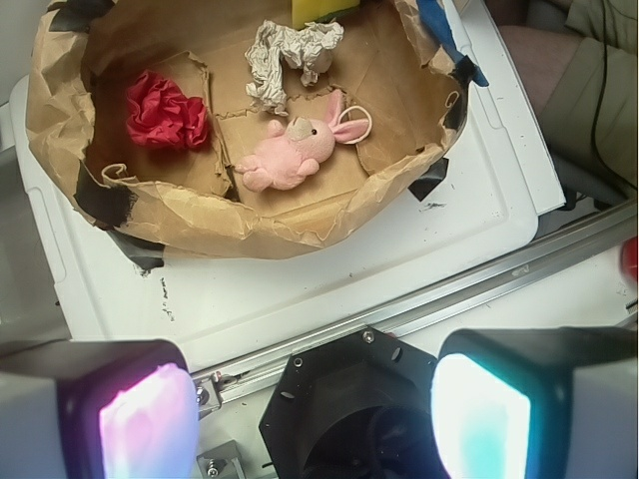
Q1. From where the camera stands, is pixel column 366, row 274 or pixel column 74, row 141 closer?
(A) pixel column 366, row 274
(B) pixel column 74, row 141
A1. B

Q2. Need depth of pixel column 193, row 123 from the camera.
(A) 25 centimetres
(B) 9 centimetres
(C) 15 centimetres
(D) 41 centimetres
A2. A

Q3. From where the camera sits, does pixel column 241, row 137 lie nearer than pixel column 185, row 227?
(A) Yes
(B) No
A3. B

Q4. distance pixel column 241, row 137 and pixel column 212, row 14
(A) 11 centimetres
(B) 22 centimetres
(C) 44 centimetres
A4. A

